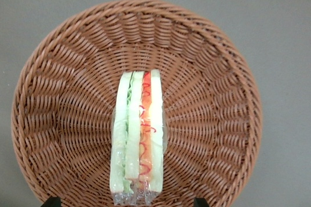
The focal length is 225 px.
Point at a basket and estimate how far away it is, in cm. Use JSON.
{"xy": [63, 103], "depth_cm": 29.7}
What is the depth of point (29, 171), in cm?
26.6
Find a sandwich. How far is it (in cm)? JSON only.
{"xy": [138, 138], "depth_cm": 21.7}
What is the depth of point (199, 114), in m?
0.299
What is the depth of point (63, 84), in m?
0.291
